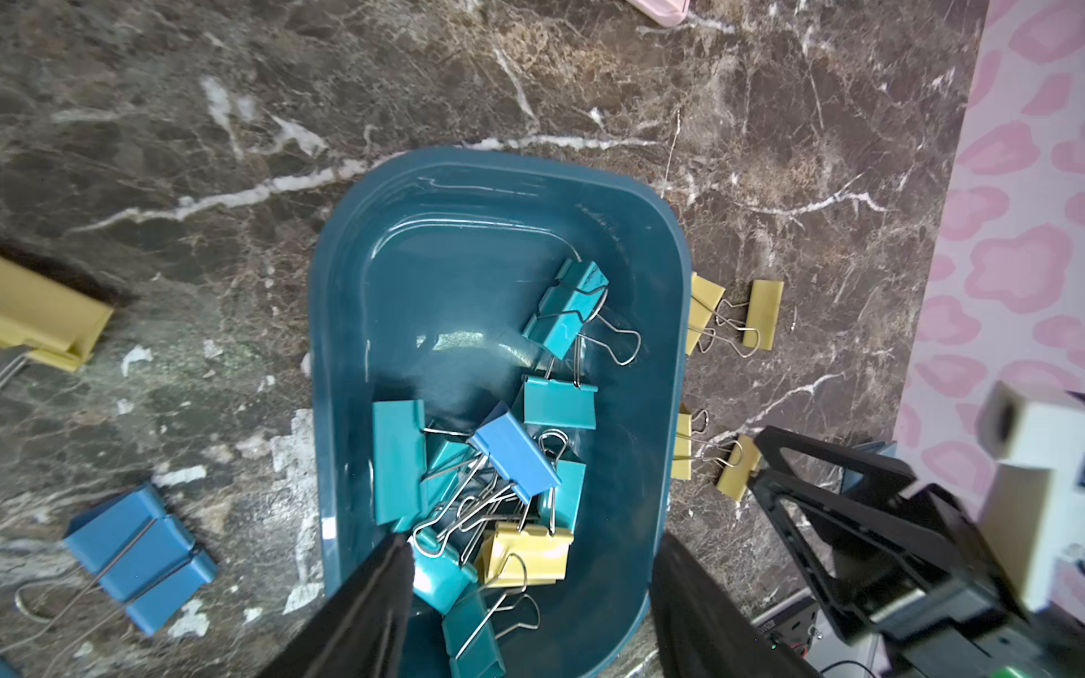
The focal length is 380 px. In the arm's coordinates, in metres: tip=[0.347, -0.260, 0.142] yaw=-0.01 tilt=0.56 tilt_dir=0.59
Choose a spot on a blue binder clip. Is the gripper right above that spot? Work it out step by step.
Blue binder clip: at (570, 304)
Going straight down, the gripper lands at: (428, 411)
Error right in the image ≈ 0.073 m
Error up in the image ≈ 0.049 m
Image right, in the arm's axes = (cos(yaw), sin(yaw)) = (cos(-0.01), sin(-0.01)) = (1.000, -0.010)
Image up, in the arm's axes = (-sin(yaw), cos(yaw)) = (0.010, 1.000)
Move = error right × image right + error up × image up = 0.073 × (1.000, -0.010) + 0.049 × (0.010, 1.000) = (0.073, 0.048) m
New position = tip + move = (0.347, -0.260) + (0.073, 0.048) = (0.420, -0.212) m
Distance to move = √(0.073² + 0.048²) = 0.087 m
Lined up (within 0.02 m)? 0.087 ≥ 0.02, so no
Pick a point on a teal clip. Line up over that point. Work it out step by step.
Teal clip: at (442, 580)
Going straight down, the gripper lands at: (428, 411)
Error right in the image ≈ 0.003 m
Error up in the image ≈ -0.092 m
Image right, in the arm's axes = (cos(yaw), sin(yaw)) = (cos(-0.01), sin(-0.01)) = (1.000, -0.010)
Image up, in the arm's axes = (-sin(yaw), cos(yaw)) = (0.010, 1.000)
Move = error right × image right + error up × image up = 0.003 × (1.000, -0.010) + (-0.092) × (0.010, 1.000) = (0.002, -0.092) m
New position = tip + move = (0.347, -0.260) + (0.002, -0.092) = (0.349, -0.352) m
Distance to move = √(0.002² + (-0.092)²) = 0.092 m
Lined up before the move (within 0.02 m)? 0.092 ≥ 0.02, so no
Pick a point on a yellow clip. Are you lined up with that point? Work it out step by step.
Yellow clip: at (544, 552)
Going straight down, the gripper lands at: (428, 411)
Error right in the image ≈ 0.061 m
Error up in the image ≈ -0.088 m
Image right, in the arm's axes = (cos(yaw), sin(yaw)) = (cos(-0.01), sin(-0.01)) = (1.000, -0.010)
Image up, in the arm's axes = (-sin(yaw), cos(yaw)) = (0.010, 1.000)
Move = error right × image right + error up × image up = 0.061 × (1.000, -0.010) + (-0.088) × (0.010, 1.000) = (0.060, -0.089) m
New position = tip + move = (0.347, -0.260) + (0.060, -0.089) = (0.407, -0.349) m
Distance to move = √(0.060² + (-0.089)²) = 0.107 m
Lined up (within 0.02 m)? 0.107 ≥ 0.02, so no
